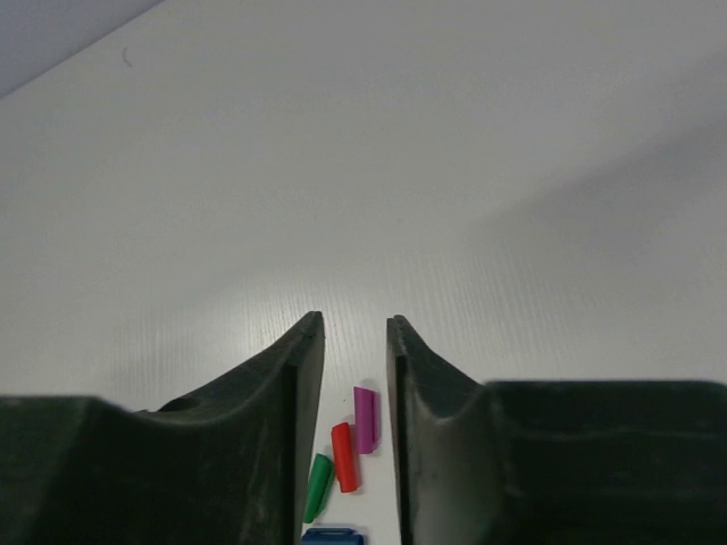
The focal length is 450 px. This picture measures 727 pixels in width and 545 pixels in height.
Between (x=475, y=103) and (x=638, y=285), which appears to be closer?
(x=638, y=285)

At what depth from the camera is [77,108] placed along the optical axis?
0.52 metres

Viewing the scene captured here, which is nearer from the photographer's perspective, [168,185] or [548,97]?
[548,97]

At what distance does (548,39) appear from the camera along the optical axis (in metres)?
0.32

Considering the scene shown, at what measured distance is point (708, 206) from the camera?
254 millimetres

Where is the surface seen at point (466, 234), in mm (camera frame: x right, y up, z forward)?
(64, 24, 304)

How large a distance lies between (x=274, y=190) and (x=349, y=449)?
0.21 m

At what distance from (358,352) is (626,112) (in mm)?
236

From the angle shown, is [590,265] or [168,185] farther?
[168,185]

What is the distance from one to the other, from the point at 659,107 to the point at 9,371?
0.60 m

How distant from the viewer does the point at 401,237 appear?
321mm

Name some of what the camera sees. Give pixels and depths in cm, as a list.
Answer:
- pen caps (343, 457): 28.5 cm

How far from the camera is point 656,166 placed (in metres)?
0.27

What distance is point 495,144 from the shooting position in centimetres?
31.3

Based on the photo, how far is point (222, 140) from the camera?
41.7 cm

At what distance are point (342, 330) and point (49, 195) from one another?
408 mm

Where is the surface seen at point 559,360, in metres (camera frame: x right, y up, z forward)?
(0.110, -0.054, 0.262)

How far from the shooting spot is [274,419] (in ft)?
0.28
